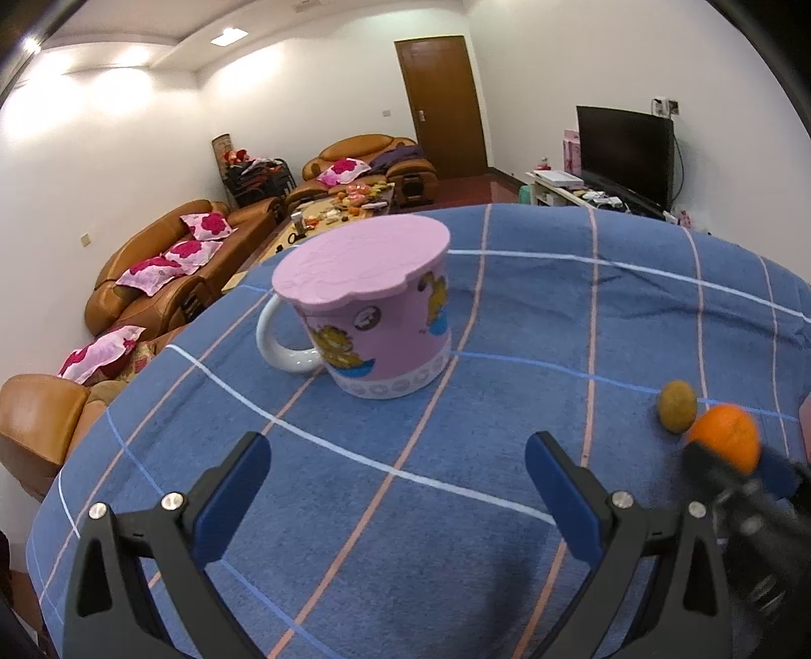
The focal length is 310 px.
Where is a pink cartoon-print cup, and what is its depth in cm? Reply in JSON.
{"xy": [367, 284], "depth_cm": 13.0}
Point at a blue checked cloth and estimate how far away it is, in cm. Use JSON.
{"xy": [398, 532], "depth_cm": 11.9}
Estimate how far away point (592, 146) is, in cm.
125.2
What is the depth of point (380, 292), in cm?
12.7
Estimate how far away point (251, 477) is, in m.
0.087
